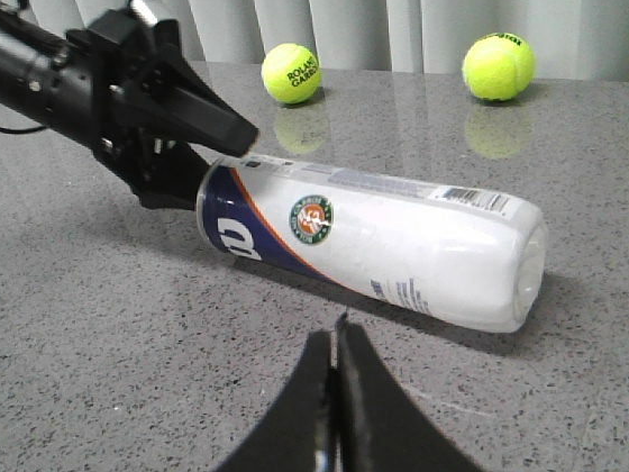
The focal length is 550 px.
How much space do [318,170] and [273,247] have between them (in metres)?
0.05

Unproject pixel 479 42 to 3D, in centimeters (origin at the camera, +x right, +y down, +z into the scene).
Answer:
(16.1, -19.0, 53.5)

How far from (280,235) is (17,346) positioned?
0.19 m

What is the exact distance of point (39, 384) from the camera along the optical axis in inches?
12.90

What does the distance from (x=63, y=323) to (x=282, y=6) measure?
0.54 metres

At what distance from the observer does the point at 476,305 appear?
10.20 inches

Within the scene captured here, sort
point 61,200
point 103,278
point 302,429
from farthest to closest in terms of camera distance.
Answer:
point 61,200, point 103,278, point 302,429

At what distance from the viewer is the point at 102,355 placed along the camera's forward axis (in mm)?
340

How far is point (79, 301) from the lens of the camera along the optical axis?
1.279 ft

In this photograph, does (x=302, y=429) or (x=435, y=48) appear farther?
(x=435, y=48)

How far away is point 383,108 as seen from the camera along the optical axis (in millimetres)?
602

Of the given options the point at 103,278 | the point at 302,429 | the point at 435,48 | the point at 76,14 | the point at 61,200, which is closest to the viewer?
the point at 302,429

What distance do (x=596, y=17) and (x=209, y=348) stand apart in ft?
1.59

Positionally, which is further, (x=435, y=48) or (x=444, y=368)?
(x=435, y=48)

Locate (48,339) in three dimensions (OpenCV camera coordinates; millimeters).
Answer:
(-168, 66, 361)

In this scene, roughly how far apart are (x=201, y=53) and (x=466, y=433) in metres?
0.80

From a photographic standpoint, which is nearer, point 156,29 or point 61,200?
point 156,29

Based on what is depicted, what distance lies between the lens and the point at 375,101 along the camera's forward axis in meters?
0.62

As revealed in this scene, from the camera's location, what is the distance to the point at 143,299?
0.38 m

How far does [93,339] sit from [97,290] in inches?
2.13

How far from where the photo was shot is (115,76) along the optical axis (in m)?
0.30

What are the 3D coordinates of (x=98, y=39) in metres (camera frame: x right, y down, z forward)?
(-0.111, -0.101, 0.286)

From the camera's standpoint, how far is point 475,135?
50.7 centimetres
